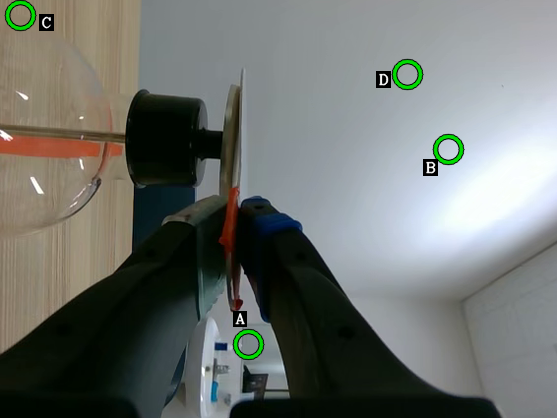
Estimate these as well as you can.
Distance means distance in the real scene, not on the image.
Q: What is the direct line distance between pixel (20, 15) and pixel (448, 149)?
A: About 1.43 m, straight-line.
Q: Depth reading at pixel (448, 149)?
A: 1.43 m or so.
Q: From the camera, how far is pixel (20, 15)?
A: Roughly 0.25 m from the viewpoint.
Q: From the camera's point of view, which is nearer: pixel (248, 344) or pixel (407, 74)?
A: Looks like pixel (407, 74).
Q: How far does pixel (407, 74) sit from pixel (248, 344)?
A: Somewhere around 2.29 m.
